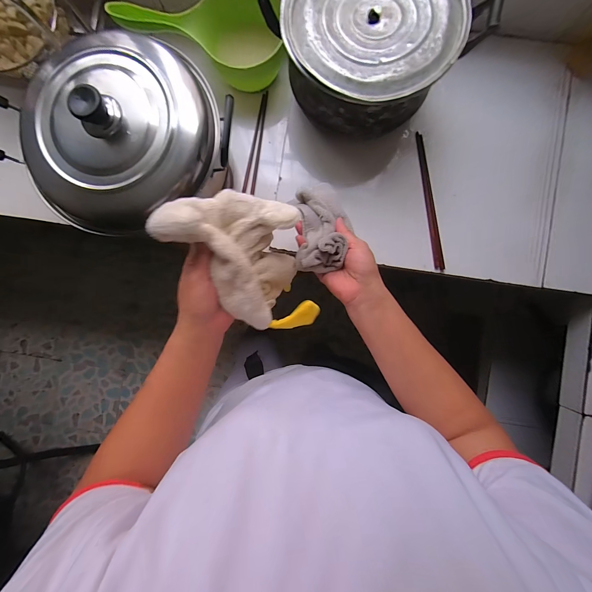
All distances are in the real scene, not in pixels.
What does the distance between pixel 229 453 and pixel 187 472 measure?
1.18 inches

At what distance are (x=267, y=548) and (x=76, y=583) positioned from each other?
9.4 centimetres

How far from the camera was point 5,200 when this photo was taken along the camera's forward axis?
1.991ft

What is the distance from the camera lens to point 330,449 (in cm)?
22.5

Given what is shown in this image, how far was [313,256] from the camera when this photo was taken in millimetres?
351

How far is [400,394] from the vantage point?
351mm

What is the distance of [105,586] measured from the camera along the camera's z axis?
13.6cm

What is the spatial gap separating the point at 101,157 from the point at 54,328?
1.40m

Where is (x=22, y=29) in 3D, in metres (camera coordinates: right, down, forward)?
(-0.478, -0.465, 0.497)

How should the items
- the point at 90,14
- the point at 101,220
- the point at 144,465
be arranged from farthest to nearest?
the point at 90,14 > the point at 101,220 > the point at 144,465

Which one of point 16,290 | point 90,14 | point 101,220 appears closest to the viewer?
point 101,220

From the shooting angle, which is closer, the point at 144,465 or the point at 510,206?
the point at 144,465

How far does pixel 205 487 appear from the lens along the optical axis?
7.30 inches

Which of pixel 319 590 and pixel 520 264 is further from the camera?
pixel 520 264

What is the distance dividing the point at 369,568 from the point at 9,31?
0.89 metres

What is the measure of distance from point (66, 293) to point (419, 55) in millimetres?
1775

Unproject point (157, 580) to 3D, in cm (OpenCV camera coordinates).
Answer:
(-6.9, 14.1, 14.1)

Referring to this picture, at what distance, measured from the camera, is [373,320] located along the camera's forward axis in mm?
339

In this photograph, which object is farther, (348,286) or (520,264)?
(520,264)

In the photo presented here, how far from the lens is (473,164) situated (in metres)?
0.64

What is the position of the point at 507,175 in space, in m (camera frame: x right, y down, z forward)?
(0.429, -0.244, 0.577)

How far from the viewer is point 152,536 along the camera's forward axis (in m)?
0.16

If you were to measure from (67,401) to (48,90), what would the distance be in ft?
4.79
